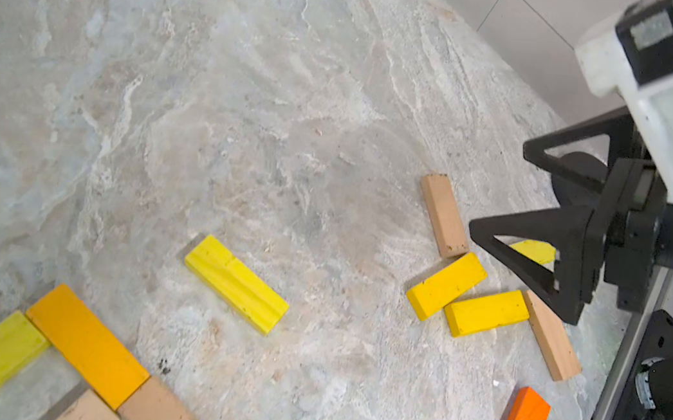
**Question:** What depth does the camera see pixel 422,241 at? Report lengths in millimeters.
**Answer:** About 447 millimeters

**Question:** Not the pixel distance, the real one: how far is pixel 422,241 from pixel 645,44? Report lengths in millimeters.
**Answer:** About 289 millimeters

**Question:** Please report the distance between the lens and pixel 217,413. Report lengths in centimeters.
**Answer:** About 33.1 centimeters

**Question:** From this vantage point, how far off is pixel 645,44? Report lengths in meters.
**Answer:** About 0.181 meters

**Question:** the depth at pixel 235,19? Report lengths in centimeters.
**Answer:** About 49.7 centimeters

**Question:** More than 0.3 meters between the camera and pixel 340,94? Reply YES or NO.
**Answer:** YES

